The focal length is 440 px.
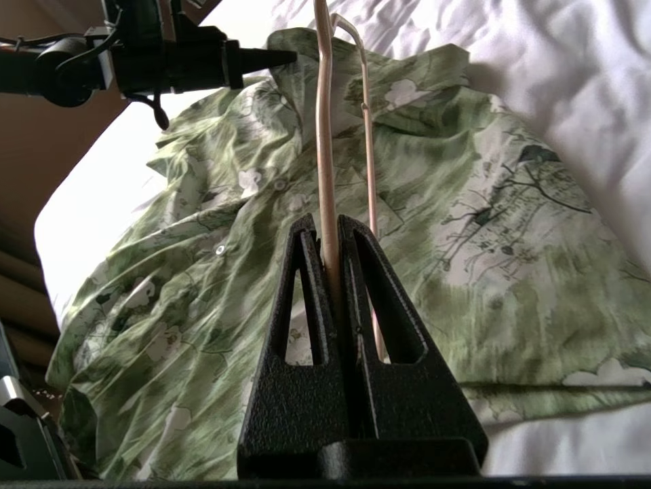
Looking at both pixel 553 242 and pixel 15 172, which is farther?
pixel 15 172

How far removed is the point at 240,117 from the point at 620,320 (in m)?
0.52

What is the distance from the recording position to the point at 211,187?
0.58 m

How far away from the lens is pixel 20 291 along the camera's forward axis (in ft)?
4.77

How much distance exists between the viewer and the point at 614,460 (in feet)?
0.80

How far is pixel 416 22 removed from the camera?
1.793ft

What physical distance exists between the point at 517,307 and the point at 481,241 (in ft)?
0.20

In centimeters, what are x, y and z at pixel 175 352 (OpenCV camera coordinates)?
(-16.4, 11.7, 46.3)

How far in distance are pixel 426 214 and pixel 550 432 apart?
192 millimetres

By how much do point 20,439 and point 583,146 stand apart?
0.64 m

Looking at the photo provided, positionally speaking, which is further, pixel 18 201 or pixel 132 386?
pixel 18 201

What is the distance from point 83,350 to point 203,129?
359 mm

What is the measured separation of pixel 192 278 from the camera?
49.9cm

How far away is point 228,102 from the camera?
2.156 feet

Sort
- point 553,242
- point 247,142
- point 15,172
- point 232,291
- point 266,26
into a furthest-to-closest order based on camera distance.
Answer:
point 15,172 → point 266,26 → point 247,142 → point 232,291 → point 553,242

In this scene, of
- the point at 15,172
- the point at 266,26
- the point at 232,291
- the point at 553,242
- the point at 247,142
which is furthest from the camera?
the point at 15,172

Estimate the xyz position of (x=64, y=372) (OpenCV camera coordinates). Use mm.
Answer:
(-362, 177, 573)

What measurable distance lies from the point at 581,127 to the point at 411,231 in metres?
0.16

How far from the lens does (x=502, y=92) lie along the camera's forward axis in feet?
1.36

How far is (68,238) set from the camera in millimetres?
726

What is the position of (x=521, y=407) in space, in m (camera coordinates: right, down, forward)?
(0.121, 0.101, 0.277)

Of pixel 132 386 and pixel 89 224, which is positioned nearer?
pixel 132 386

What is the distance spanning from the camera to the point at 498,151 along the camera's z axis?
0.35 metres
